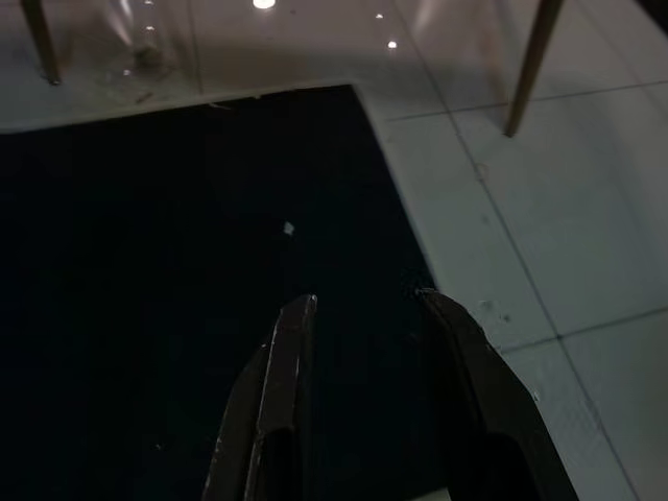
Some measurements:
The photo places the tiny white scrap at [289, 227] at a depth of 799 mm.
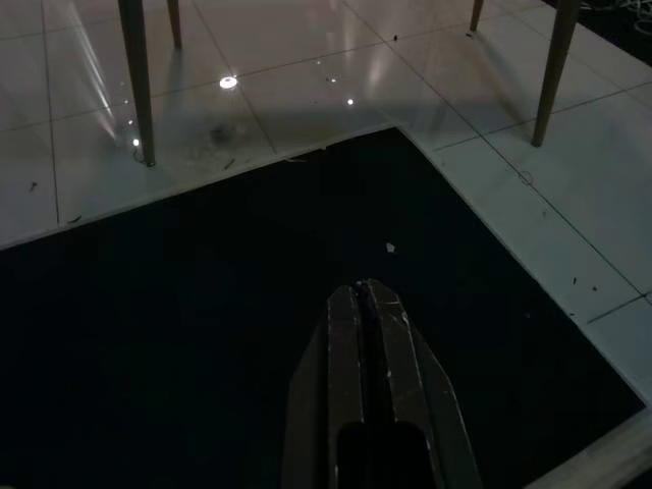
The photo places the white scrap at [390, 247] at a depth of 894 mm.
